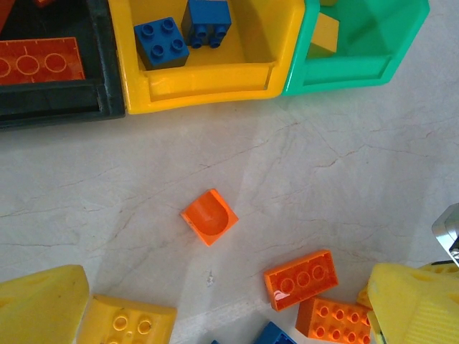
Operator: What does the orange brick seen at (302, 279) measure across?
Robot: approximately 3.5 centimetres
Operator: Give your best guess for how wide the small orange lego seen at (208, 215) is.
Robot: approximately 3.2 centimetres
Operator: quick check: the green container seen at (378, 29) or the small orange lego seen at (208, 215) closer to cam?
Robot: the small orange lego
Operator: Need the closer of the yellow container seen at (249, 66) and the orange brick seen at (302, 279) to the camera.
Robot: the yellow container
